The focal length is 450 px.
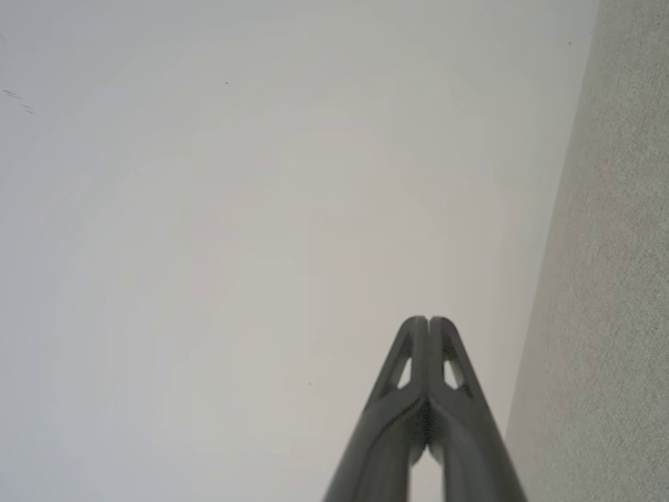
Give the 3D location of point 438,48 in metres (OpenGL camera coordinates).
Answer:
(0.120, 0.234, -0.523)

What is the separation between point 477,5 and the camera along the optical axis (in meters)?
0.511

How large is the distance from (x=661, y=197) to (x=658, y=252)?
0.086ft

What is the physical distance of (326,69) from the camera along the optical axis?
53.9 centimetres

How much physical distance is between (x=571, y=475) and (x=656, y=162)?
223 mm

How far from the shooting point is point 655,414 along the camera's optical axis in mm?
183

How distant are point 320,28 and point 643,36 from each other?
0.388 meters

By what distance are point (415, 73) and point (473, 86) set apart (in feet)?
0.233

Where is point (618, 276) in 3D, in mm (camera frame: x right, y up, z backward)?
(158, -13, -226)

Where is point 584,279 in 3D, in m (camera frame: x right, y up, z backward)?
(0.164, -0.017, -0.271)

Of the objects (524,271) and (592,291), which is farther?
(524,271)

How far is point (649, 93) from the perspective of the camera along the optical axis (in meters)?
0.203

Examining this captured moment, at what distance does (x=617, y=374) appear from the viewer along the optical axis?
22.2 centimetres

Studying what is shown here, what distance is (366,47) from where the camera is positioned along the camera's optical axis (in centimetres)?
53.1

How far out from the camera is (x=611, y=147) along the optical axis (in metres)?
0.245

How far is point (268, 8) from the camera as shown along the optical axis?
1.753 ft

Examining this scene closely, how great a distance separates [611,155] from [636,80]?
0.140ft

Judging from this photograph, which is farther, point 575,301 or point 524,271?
point 524,271

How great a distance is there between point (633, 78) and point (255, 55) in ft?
1.383

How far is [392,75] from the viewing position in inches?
20.96

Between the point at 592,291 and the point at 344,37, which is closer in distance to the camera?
the point at 592,291
